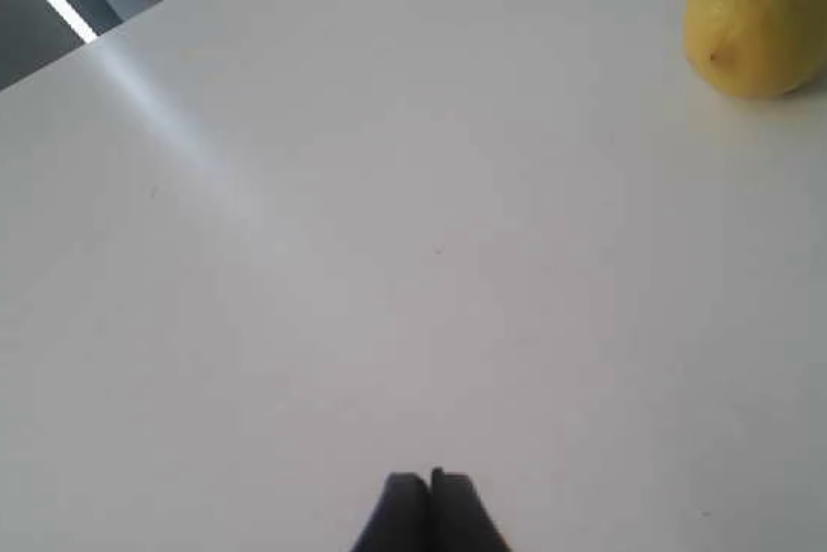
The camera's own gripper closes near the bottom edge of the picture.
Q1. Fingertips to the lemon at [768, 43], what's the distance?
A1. Roughly 22.4 cm.

